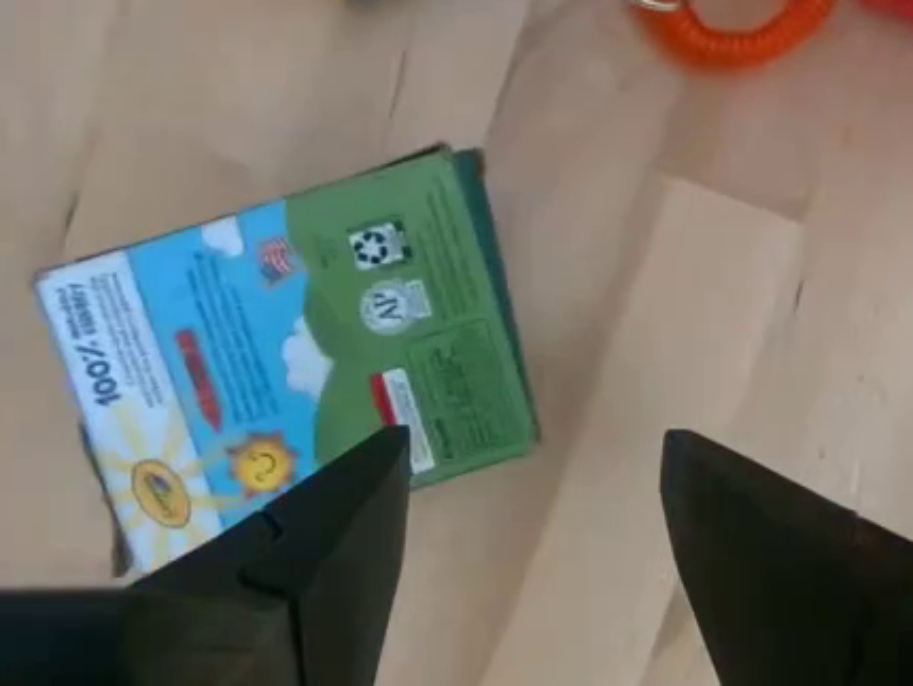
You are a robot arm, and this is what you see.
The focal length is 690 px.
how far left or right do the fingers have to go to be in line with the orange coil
From here, 0.050 metres to the right.
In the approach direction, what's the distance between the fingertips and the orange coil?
Approximately 0.101 metres.
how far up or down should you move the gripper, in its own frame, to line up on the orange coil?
Shift 0.063 metres up to line up.
